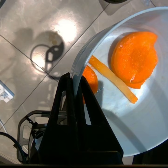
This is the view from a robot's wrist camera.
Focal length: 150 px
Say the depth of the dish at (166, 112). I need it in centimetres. About 15.2 cm
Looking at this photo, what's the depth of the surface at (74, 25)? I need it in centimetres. About 75.5 cm
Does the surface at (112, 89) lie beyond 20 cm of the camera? No
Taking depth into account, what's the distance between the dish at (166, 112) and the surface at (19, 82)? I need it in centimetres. About 76.0 cm
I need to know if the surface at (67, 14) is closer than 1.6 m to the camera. Yes
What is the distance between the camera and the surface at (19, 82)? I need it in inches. About 30.8 in
